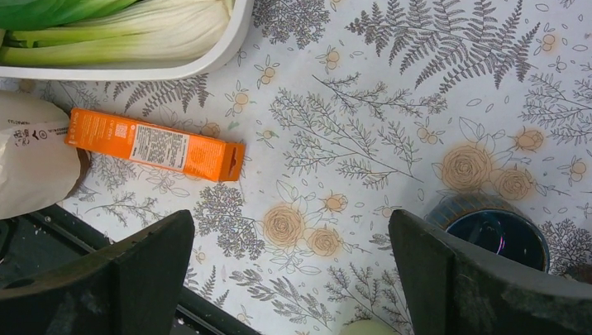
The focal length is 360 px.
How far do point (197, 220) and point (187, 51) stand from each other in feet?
0.529

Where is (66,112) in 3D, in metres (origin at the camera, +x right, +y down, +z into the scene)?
(-0.246, -0.059, 0.379)

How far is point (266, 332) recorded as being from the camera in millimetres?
351

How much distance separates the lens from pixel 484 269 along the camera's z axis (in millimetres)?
83

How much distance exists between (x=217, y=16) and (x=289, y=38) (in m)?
0.072

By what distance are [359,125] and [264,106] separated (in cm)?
9.1

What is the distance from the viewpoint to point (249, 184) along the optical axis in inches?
13.67

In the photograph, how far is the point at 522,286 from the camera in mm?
69

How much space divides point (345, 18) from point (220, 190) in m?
0.199

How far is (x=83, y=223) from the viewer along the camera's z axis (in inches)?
15.14

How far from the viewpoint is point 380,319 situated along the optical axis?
0.331 m

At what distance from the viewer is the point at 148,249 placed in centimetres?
10.3

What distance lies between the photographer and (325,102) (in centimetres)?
33.1

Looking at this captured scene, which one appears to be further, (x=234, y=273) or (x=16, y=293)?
(x=234, y=273)

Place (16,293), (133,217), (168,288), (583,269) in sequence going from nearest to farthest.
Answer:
(16,293) < (168,288) < (583,269) < (133,217)

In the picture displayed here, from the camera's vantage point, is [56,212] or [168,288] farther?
[56,212]

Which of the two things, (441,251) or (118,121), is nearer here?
(441,251)

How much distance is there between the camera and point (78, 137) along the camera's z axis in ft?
1.108

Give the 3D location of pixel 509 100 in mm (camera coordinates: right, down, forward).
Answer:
(181, -57, 304)

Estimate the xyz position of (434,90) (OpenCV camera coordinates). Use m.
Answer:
(0.121, -0.067, 0.314)

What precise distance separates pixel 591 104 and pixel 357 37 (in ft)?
0.658

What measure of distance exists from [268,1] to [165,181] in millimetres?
203

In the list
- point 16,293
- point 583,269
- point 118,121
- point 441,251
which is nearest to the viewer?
point 16,293
